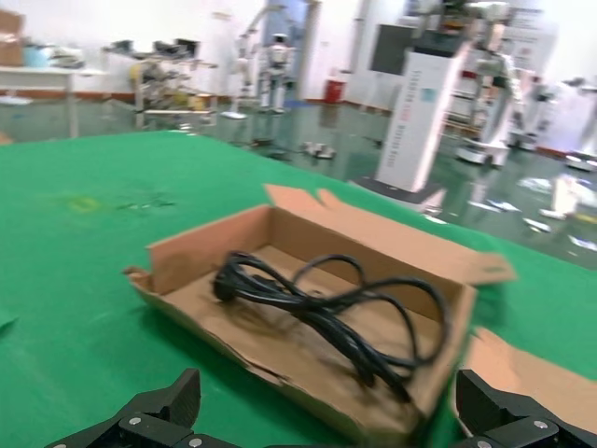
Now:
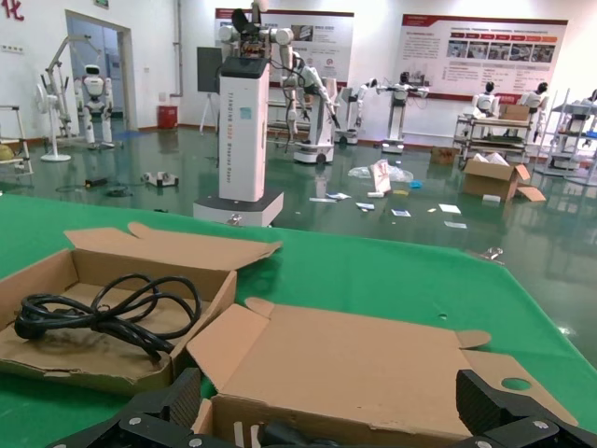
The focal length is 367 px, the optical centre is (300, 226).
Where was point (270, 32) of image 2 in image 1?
[478, 5]
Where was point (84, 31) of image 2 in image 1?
[281, 1]
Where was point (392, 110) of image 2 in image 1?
[592, 117]
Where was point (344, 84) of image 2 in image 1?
[536, 79]
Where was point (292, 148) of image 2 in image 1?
[455, 143]
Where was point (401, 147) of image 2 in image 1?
[592, 163]
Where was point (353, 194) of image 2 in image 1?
[520, 208]
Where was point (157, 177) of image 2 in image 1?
[315, 148]
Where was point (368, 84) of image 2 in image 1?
[568, 82]
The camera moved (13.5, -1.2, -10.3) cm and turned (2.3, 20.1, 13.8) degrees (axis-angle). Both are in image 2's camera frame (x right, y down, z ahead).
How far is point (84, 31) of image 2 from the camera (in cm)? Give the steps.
Match in image 1: (281, 1)
Lens distortion: small
Corrected for the turn = (281, 1) rotated by (-2.3, -20.1, -13.8) degrees = (88, 25)
Parallax in y = 25 - 31 = -6 px, too small to triangulate
Depth ≈ 550.9 cm
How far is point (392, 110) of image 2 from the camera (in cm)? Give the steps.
Match in image 1: (592, 117)
Lens distortion: small
Corrected for the turn = (592, 117) rotated by (-2.3, -20.1, -13.8) degrees = (396, 109)
Parallax in x = 396 - 392 = 4 px, too small to triangulate
Depth ≈ 649.4 cm
